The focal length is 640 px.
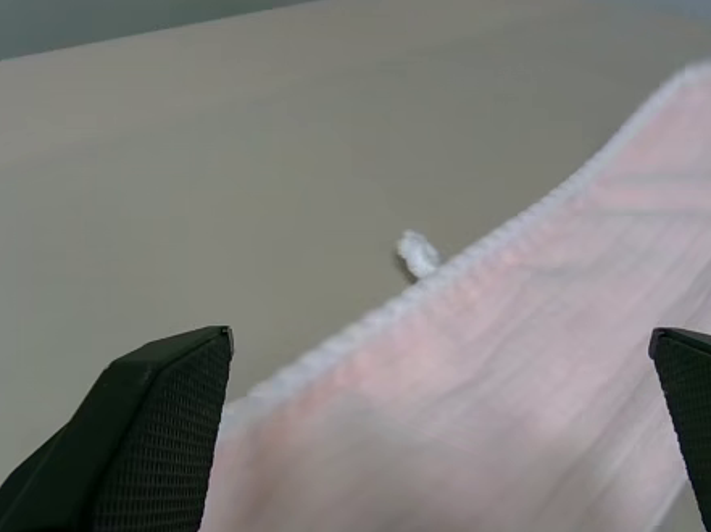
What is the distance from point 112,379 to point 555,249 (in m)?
0.244

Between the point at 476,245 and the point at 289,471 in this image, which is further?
the point at 476,245

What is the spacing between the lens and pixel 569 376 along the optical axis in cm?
22.0

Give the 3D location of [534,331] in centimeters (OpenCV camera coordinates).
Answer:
(6.8, 2.5, 24.1)

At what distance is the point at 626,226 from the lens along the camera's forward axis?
30.2 centimetres

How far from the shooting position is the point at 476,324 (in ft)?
0.801

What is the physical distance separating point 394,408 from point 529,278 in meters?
0.095

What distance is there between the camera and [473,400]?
0.211 metres

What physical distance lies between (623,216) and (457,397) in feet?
0.499

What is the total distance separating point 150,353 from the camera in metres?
0.086

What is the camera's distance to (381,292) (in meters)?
0.269

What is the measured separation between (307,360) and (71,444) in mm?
164

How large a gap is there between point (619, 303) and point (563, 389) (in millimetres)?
62

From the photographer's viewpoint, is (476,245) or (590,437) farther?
(476,245)

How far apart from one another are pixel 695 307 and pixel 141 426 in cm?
24.8

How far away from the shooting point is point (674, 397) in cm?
9.6

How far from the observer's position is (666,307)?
255 millimetres

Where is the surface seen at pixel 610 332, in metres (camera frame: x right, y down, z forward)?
(0.098, 0.026, 0.241)

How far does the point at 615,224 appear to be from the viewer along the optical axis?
0.303 meters

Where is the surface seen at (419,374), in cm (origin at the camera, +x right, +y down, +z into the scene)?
(2.3, 3.8, 22.2)
